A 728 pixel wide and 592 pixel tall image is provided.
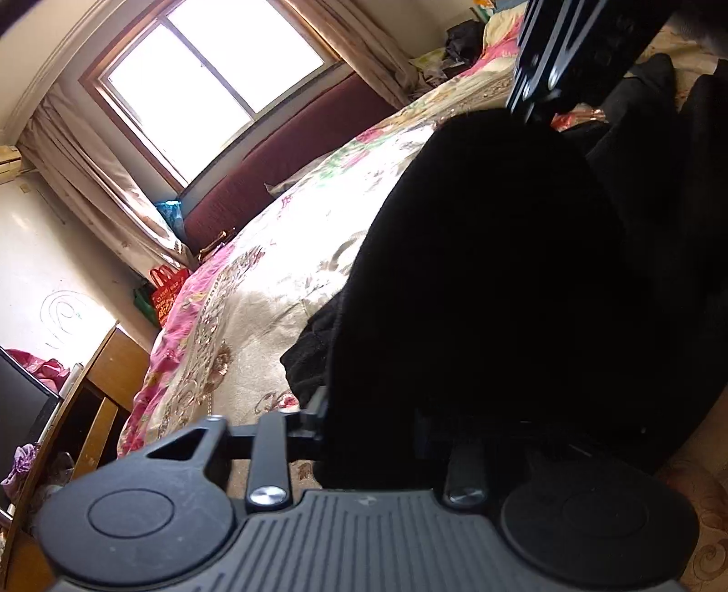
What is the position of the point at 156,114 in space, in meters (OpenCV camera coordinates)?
(-1.503, -1.452, 1.750)

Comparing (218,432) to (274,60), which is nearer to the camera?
(218,432)

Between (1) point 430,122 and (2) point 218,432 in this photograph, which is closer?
(2) point 218,432

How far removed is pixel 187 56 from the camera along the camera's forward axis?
1.604 meters

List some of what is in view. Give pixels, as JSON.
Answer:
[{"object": "floral bedspread", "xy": [282, 254]}, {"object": "black pants", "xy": [490, 283]}]

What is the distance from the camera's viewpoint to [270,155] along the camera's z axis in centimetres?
188.6

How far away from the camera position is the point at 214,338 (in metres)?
0.525

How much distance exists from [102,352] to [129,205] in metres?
1.238

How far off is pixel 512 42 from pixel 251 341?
114.8 centimetres

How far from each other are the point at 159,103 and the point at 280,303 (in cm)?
242.3

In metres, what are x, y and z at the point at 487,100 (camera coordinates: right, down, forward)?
(0.256, -0.457, 0.577)

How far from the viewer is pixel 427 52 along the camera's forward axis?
1770 mm

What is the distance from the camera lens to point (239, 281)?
602 mm

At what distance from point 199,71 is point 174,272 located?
4.764 ft

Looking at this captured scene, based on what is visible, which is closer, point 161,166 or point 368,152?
point 368,152

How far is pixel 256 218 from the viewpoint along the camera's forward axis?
1.130m

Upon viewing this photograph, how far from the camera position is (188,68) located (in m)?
1.655

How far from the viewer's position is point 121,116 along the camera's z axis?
1596 mm
